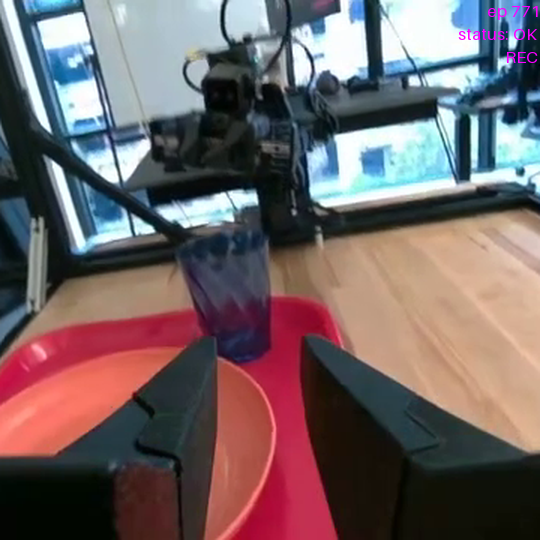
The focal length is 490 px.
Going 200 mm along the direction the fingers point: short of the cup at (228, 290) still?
Yes

